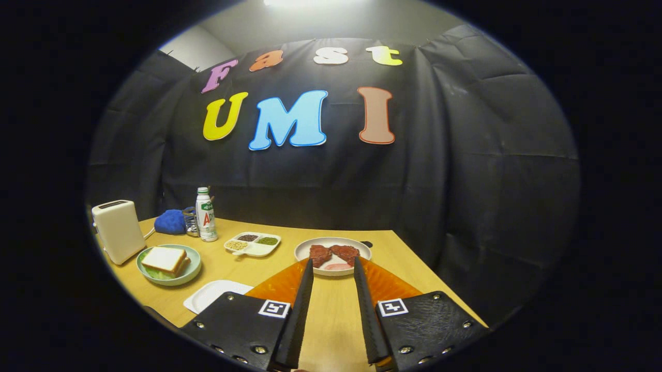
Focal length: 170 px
[request] From the camera, how far is point (220,128)? No need to be exact.
[reply] Its depth is about 68 centimeters.
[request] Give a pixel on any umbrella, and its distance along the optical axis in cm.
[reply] This photo doesn't show any umbrella.
